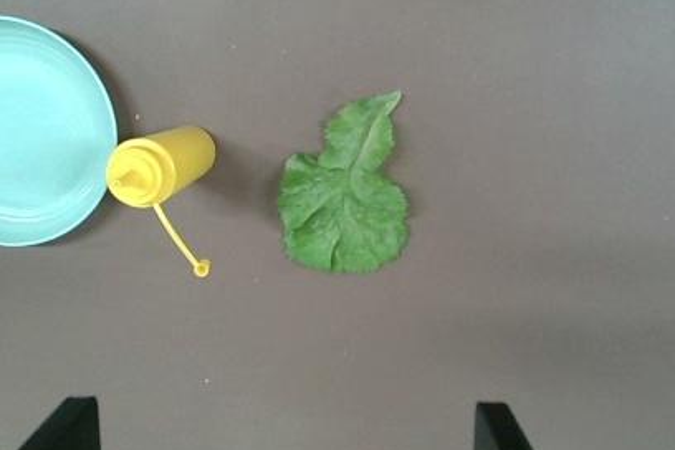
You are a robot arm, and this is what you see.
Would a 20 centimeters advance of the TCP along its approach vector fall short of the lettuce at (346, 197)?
Yes
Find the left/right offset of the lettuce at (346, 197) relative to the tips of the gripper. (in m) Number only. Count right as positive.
0.025
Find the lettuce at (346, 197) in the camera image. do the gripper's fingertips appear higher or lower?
Lower
